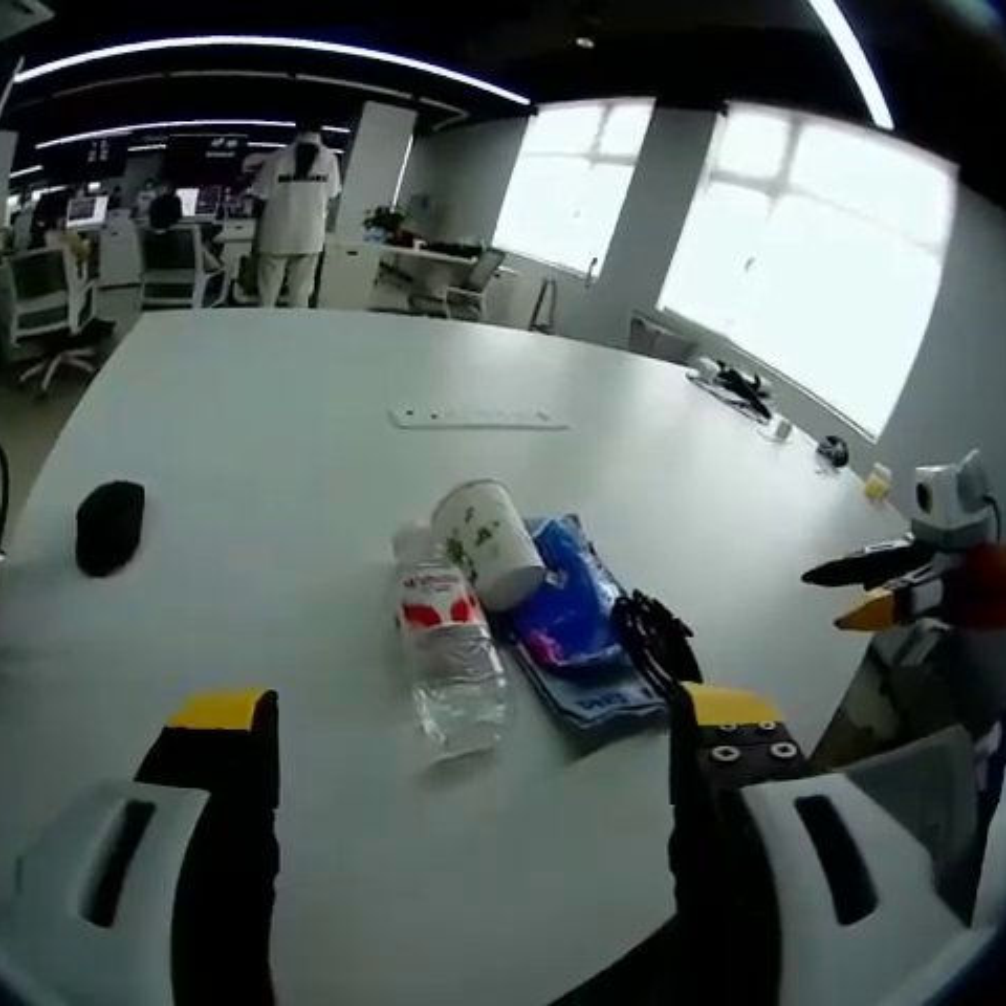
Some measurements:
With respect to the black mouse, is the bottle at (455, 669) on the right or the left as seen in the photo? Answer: Right.
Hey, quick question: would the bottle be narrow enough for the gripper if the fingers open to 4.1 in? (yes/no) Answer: Yes.
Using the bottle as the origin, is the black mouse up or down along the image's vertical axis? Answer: Up.
